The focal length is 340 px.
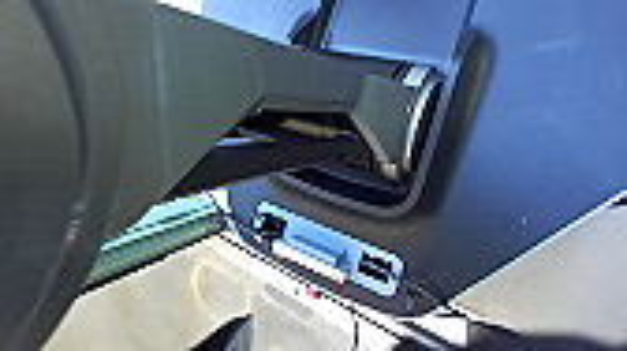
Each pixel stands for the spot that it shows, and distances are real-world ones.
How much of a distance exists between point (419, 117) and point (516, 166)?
0.382 ft

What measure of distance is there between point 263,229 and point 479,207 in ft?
0.975

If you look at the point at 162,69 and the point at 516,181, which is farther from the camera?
the point at 516,181

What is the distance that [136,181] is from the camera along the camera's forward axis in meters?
0.116

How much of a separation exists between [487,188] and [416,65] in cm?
14.8

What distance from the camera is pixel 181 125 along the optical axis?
4.89 inches

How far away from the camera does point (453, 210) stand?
36.9 cm

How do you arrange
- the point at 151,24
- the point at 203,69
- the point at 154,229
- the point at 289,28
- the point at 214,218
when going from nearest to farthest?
the point at 151,24
the point at 203,69
the point at 289,28
the point at 154,229
the point at 214,218

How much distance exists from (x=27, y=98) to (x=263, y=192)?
1.478 feet

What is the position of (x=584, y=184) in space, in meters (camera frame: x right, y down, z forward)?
(0.255, 0.009, 0.316)

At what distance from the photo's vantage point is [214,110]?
0.447ft

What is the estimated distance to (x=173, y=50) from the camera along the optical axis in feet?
0.372

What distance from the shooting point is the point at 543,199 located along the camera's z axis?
13.05 inches

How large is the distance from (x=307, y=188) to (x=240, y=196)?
0.473 feet

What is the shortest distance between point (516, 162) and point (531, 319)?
367 mm

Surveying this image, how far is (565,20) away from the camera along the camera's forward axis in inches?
12.33

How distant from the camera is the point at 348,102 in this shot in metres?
0.246

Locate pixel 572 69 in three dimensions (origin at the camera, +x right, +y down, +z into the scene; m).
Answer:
(0.242, -0.100, 0.314)

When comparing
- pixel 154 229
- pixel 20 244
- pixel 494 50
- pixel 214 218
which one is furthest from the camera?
pixel 214 218

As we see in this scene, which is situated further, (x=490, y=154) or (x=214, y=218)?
(x=214, y=218)

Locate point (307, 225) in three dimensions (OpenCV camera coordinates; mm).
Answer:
(-7, 71, 477)

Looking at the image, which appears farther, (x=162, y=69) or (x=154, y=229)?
(x=154, y=229)

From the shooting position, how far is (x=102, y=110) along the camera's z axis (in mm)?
87
